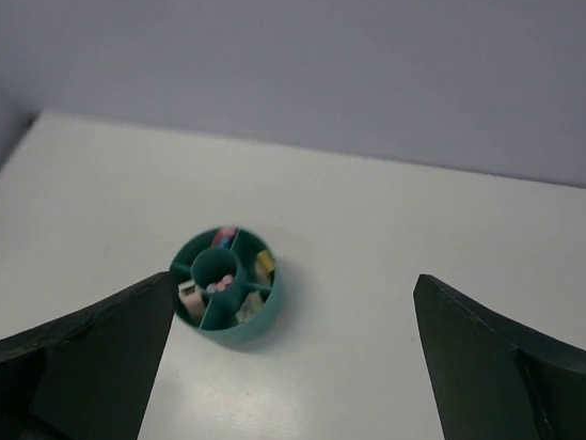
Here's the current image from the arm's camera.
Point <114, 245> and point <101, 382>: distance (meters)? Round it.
About 0.66 m.

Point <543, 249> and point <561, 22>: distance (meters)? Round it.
About 0.32 m.

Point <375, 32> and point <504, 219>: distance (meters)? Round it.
About 0.35 m.

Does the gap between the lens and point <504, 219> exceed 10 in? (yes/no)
Yes.

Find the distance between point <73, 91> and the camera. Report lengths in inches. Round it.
About 32 in.

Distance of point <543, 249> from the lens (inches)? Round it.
About 24 in.

